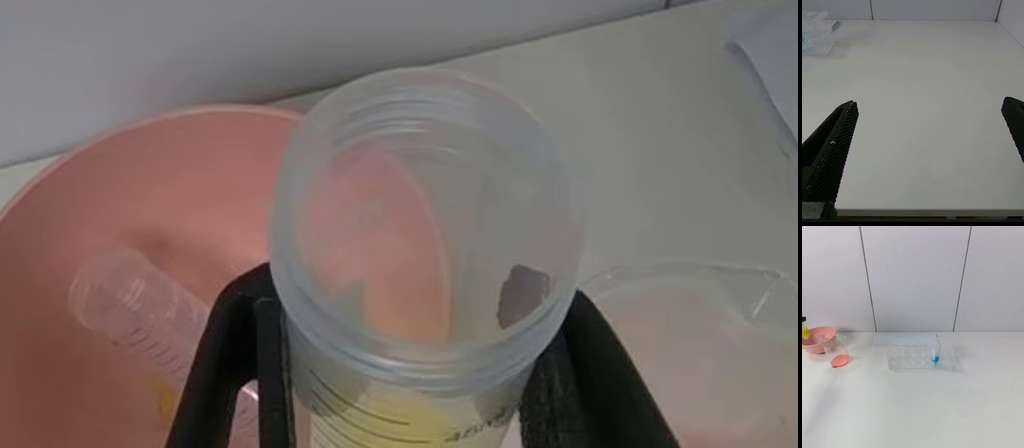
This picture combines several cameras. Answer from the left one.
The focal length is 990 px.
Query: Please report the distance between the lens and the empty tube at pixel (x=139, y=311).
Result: ~31.8 centimeters
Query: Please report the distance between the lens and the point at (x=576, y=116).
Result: ~41.3 centimeters
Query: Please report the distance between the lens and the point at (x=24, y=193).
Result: ~30.9 centimeters
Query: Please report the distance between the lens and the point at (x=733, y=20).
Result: ~43.6 centimeters
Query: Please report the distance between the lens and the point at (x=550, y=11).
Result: ~43.0 centimeters
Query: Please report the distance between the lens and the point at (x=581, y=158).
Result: ~40.1 centimeters
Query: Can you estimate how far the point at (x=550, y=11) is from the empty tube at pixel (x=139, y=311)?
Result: ~21.8 centimeters
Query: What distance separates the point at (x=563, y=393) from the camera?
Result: ~10.6 centimeters
